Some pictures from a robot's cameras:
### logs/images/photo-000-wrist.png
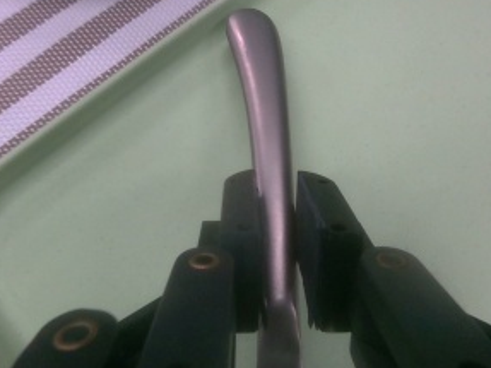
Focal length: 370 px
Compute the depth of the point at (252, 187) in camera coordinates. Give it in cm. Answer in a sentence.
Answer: The point at (252, 187) lies at roughly 9.5 cm from the camera.
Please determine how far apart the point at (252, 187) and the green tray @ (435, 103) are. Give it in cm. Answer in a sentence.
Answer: The segment joining the point at (252, 187) and the green tray @ (435, 103) has a length of 9.8 cm.
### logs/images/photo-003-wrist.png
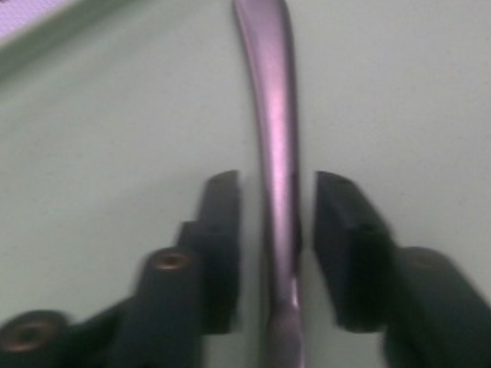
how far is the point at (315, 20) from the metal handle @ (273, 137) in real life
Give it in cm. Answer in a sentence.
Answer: The estimated distance from the point at (315, 20) to the metal handle @ (273, 137) is 4.8 cm.
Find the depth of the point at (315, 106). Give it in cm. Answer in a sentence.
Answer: Along the camera's viewing axis, the point at (315, 106) is 12.5 cm out.
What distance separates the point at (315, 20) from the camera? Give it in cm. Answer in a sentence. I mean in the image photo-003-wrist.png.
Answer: As far as I can tell, the point at (315, 20) is 13.2 cm from the camera.
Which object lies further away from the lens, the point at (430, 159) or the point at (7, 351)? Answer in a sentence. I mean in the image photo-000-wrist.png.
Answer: From the camera's viewpoint, the farther of the point at (430, 159) and the point at (7, 351) is the point at (430, 159).
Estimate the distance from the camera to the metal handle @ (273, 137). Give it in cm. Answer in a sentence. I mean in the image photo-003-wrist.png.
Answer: The metal handle @ (273, 137) has a depth from the camera of 12.0 cm.
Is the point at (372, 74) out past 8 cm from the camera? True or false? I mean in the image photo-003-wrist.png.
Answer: true
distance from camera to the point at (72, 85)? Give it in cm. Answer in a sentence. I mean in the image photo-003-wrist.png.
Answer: The camera is separated from the point at (72, 85) by 11.6 cm.
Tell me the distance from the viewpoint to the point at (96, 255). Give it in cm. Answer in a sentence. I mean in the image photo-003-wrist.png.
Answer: From the lens, the point at (96, 255) is about 10.9 cm away.
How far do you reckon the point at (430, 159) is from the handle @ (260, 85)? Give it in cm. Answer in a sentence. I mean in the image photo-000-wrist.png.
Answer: Going straight from the point at (430, 159) to the handle @ (260, 85) covers 7.8 cm.
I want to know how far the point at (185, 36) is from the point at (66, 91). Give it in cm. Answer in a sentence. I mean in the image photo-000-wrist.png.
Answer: The Euclidean distance from the point at (185, 36) to the point at (66, 91) measures 5.2 cm.
